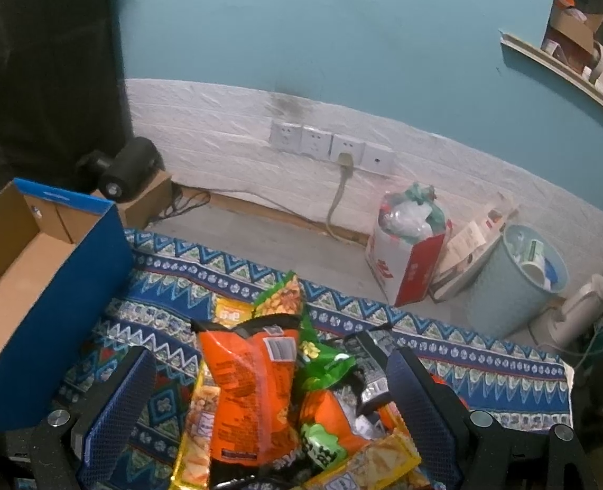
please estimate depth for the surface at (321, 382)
12in.
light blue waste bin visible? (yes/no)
Yes.
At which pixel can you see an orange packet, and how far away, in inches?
(250, 394), 9in
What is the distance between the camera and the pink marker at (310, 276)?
Not visible.
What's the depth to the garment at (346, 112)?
Garment not found.
